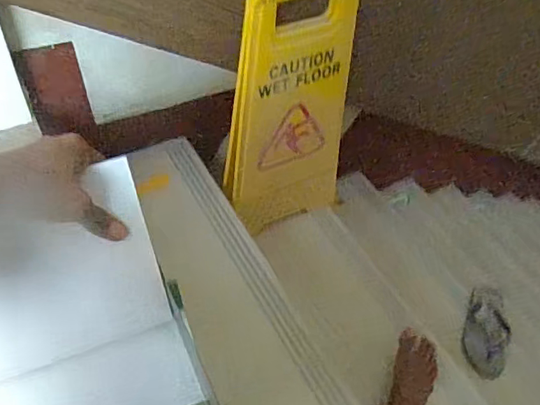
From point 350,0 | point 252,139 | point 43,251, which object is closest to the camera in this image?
point 43,251

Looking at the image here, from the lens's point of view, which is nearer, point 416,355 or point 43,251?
point 43,251

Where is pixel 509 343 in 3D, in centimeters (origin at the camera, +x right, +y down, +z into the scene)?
(57.9, 34.0, 121.1)

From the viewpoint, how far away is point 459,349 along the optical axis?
4.151ft

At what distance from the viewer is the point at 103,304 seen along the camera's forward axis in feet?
1.50

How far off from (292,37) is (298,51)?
0.116 feet

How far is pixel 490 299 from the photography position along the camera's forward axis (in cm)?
127.2

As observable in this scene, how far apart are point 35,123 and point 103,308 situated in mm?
565

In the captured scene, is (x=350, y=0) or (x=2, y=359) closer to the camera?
(x=2, y=359)

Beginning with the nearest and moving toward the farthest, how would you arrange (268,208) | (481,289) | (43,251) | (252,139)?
(43,251)
(252,139)
(268,208)
(481,289)

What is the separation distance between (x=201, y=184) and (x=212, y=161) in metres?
0.15

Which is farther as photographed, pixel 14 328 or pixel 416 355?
pixel 416 355

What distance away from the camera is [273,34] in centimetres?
81.4

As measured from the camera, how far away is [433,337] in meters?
1.32

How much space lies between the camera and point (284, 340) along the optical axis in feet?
2.75

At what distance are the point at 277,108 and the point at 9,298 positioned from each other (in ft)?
2.07

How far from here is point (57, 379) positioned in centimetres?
46.7

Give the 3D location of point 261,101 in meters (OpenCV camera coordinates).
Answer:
(-0.017, -0.184, 0.899)

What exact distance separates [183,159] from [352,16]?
1.410 feet

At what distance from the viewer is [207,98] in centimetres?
108.3

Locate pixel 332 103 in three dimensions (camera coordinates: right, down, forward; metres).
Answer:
(0.128, -0.205, 1.023)

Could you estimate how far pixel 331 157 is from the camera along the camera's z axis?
3.743 feet

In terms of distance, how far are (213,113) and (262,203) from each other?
23.3 centimetres
